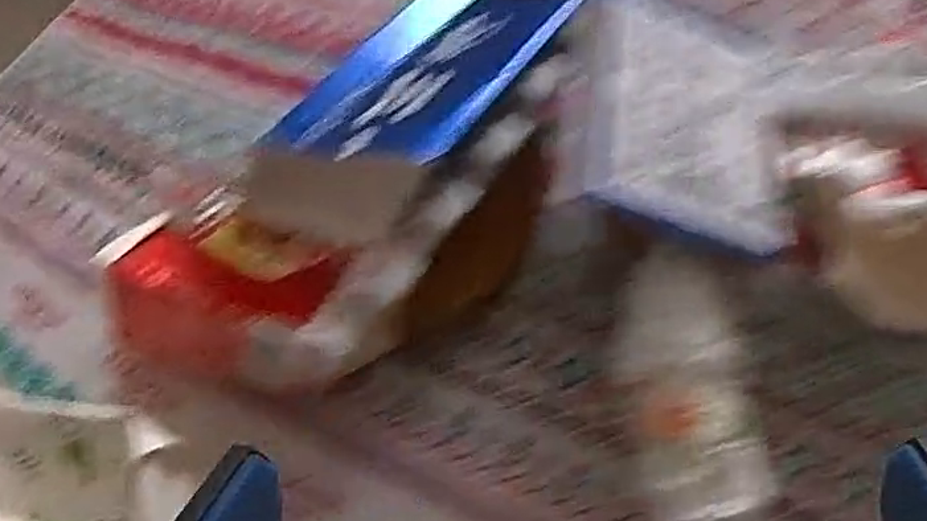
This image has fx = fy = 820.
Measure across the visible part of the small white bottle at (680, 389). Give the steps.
True size ≈ 3.1 cm
Endpoints: (628, 402), (745, 375)
Size in the image = √((745 − 628)² + (402 − 375)²) = 120 px
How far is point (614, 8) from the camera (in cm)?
24.2
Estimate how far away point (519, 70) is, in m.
0.242
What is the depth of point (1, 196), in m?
0.310
